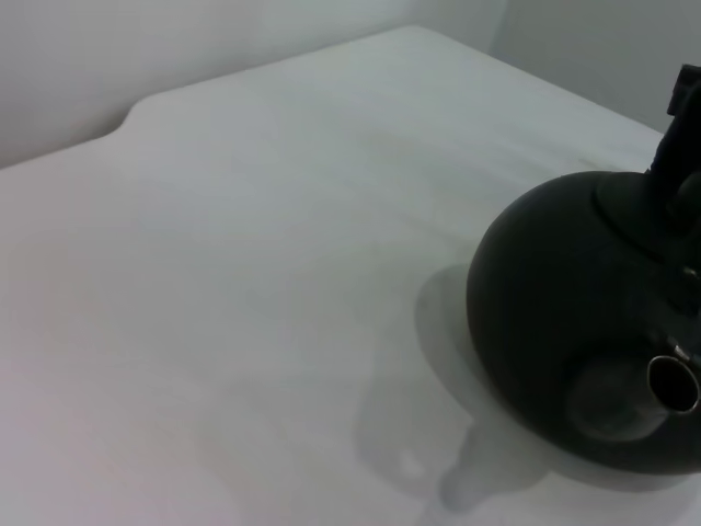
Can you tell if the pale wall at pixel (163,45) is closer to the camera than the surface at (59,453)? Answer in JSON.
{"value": false}
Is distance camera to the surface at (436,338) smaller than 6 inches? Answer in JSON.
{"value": false}
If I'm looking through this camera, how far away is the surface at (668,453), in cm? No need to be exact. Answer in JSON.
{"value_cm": 23}
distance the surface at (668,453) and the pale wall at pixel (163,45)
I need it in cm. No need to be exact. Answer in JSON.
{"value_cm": 35}
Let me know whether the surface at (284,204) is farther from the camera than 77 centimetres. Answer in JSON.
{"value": false}
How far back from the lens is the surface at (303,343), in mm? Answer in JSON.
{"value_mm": 280}
